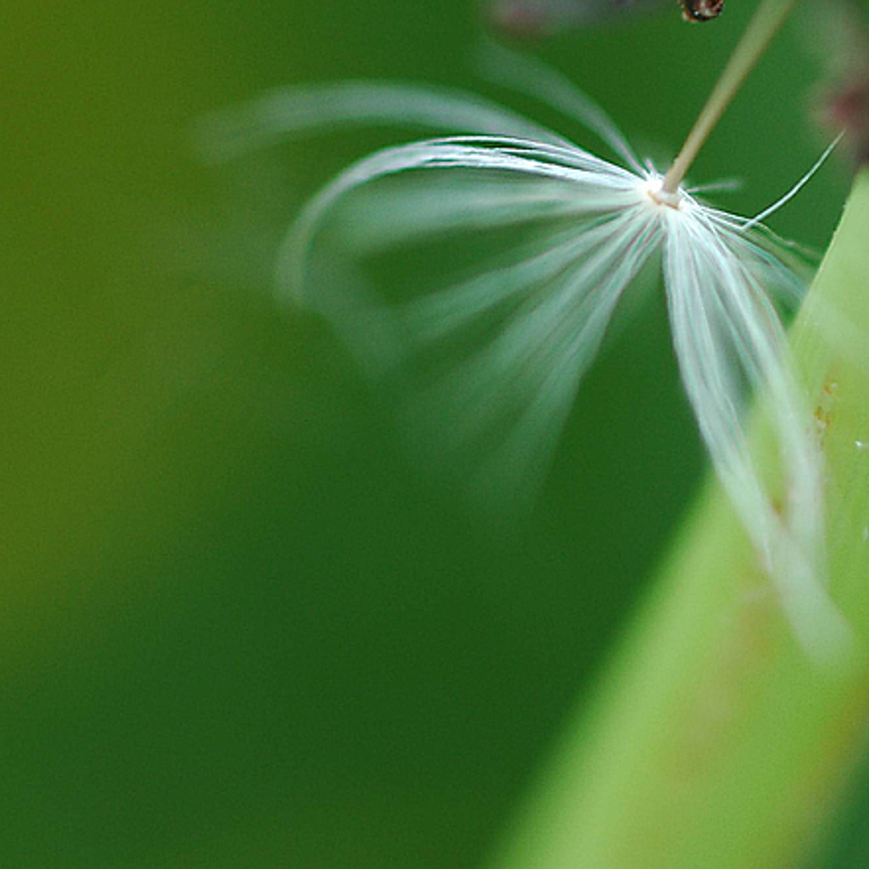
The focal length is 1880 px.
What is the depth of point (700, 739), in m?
0.026
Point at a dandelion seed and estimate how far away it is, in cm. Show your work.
Location: (558, 290)
Endpoints: (274, 95), (824, 479)
Apparent span = sqrt((824 - 274)^2 + (479 - 95)^2) = 671 px
Real span ≈ 1.1 cm
Depth = focal length * real span / apparent span = 1880 * 1.1 / 671 = 3.1 cm
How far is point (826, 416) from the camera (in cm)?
2.6
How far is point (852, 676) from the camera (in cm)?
2.6
